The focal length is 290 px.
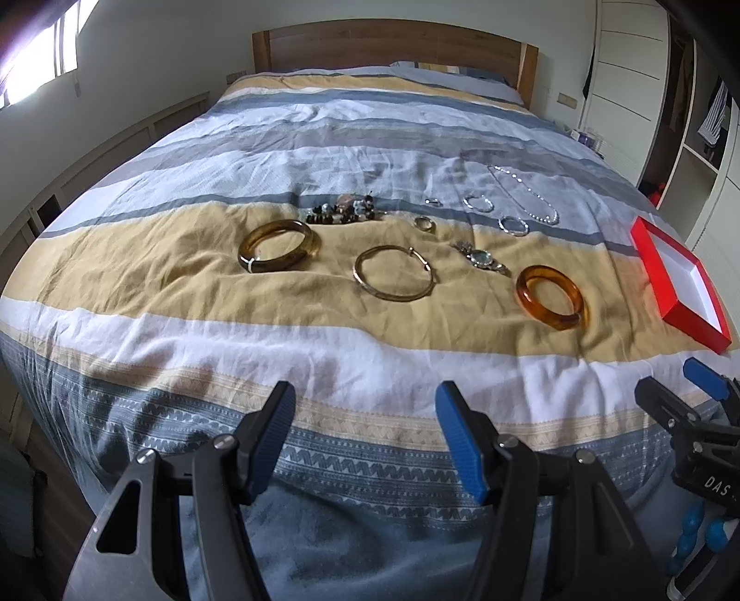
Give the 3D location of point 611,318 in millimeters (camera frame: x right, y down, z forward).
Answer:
(250, 7, 210)

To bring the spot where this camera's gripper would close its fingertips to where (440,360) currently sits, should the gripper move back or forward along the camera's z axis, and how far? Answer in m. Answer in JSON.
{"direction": "forward", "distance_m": 0.054}

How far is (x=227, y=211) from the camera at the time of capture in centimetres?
29.0

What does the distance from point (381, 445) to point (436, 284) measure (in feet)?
0.458

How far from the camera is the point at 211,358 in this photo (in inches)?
6.49

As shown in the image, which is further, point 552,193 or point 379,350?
point 552,193

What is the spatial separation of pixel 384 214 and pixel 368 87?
122.1 centimetres

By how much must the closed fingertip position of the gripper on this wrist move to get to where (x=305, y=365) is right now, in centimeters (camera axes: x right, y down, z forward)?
(-3.8, -0.1, 4.3)

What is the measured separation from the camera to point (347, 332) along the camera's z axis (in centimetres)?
18.8

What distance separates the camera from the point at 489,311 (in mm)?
212

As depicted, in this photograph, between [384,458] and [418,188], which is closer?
[384,458]

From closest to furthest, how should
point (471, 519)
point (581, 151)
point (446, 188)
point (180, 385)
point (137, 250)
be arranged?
1. point (471, 519)
2. point (180, 385)
3. point (137, 250)
4. point (446, 188)
5. point (581, 151)

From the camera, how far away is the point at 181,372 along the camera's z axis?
0.519 feet

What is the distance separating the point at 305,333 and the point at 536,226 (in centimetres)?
30.8

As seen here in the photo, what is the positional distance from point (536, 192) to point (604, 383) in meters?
0.323

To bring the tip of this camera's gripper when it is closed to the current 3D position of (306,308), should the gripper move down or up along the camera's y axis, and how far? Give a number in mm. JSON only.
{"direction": "up", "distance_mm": 37}

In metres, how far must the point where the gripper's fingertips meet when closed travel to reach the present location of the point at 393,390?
0.040

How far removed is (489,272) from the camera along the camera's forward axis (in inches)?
9.94

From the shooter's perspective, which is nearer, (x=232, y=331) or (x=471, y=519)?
(x=471, y=519)

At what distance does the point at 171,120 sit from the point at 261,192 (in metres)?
1.783

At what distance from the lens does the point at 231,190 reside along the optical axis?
339 mm

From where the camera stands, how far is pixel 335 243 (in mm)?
261

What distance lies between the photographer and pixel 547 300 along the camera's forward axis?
9.02 inches

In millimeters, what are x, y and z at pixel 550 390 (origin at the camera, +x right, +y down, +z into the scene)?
(134, 58, 170)

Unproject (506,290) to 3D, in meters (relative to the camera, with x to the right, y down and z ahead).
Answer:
(0.127, -0.019, 0.236)

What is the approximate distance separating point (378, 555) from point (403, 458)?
62mm

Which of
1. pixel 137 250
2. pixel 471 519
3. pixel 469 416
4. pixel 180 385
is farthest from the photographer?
pixel 137 250
